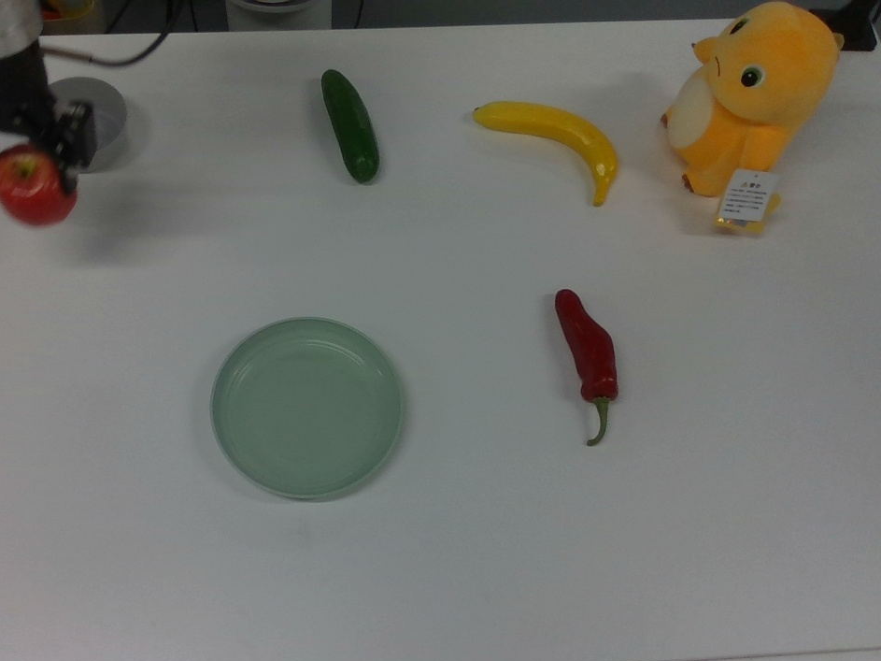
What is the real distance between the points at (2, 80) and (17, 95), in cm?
2.0
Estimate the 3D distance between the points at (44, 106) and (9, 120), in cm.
4.1
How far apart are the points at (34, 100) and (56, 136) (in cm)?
4.9
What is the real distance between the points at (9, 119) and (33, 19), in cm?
11.3
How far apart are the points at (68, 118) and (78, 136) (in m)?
0.017
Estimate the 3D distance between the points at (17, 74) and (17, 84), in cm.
1.0
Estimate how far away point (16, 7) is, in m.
0.617
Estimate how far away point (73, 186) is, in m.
0.791
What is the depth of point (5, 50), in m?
0.634
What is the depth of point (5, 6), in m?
0.608
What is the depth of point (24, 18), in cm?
63.0
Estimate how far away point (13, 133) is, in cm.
73.9
